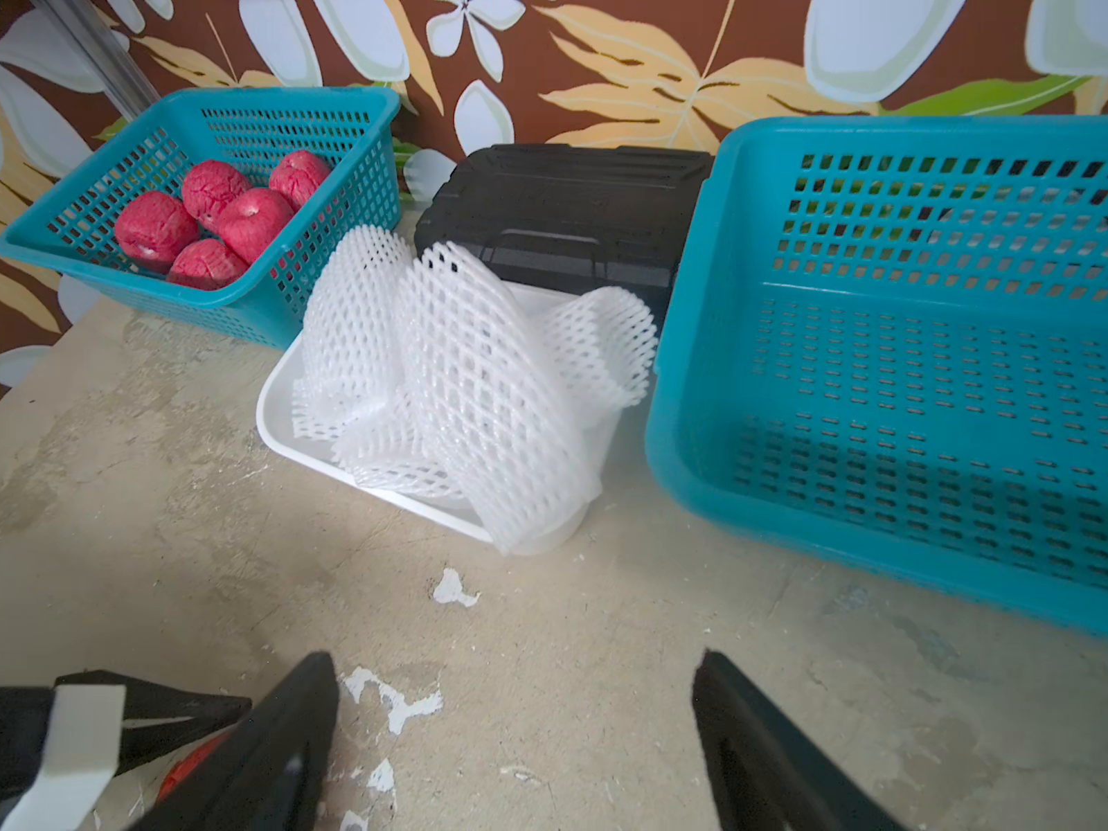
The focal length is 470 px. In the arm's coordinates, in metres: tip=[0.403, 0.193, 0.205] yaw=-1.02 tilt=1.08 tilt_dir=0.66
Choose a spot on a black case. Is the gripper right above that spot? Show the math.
Black case: at (572, 220)
Where the gripper would land: (583, 732)
Offset right in the image ~ 0.022 m, after correcting for the viewing angle (in raw pixels, the point is left of the landing spot)
Offset up in the image ~ 0.298 m
Image right, in the arm's axes = (cos(yaw), sin(yaw)) = (cos(-1.02), sin(-1.02)) = (0.523, -0.852)
Image up, in the arm's axes = (-sin(yaw), cos(yaw)) = (0.852, 0.523)
Move = offset right * image right + offset up * image up = 0.022 * (0.523, -0.852) + 0.298 * (0.852, 0.523) = (0.265, 0.137) m
Target = tip + move = (0.403, 0.193) + (0.265, 0.137) = (0.668, 0.330) m
Distance to move = sqrt(0.265**2 + 0.137**2) = 0.298 m
Lined up (within 0.02 m)? 0.298 >= 0.02, so no
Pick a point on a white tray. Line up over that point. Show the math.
White tray: at (309, 451)
Where the gripper would land: (583, 732)
Offset right in the image ~ -0.159 m
Offset up in the image ~ 0.139 m
Image right, in the arm's axes = (cos(yaw), sin(yaw)) = (cos(-1.02), sin(-1.02)) = (0.523, -0.852)
Image up, in the arm's axes = (-sin(yaw), cos(yaw)) = (0.852, 0.523)
Move = offset right * image right + offset up * image up = -0.159 * (0.523, -0.852) + 0.139 * (0.852, 0.523) = (0.035, 0.208) m
Target = tip + move = (0.403, 0.193) + (0.035, 0.208) = (0.438, 0.401) m
Distance to move = sqrt(0.035**2 + 0.208**2) = 0.211 m
Already lined up (within 0.02 m)? 0.211 >= 0.02, so no
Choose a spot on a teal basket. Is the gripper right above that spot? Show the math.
Teal basket: at (918, 396)
Where the gripper would land: (583, 732)
Offset right in the image ~ 0.227 m
Offset up in the image ~ 0.167 m
Image right, in the arm's axes = (cos(yaw), sin(yaw)) = (cos(-1.02), sin(-1.02)) = (0.523, -0.852)
Image up, in the arm's axes = (-sin(yaw), cos(yaw)) = (0.852, 0.523)
Move = offset right * image right + offset up * image up = 0.227 * (0.523, -0.852) + 0.167 * (0.852, 0.523) = (0.261, -0.106) m
Target = tip + move = (0.403, 0.193) + (0.261, -0.106) = (0.664, 0.087) m
Distance to move = sqrt(0.261**2 + (-0.106)**2) = 0.282 m
Lined up (within 0.02 m)? 0.282 >= 0.02, so no
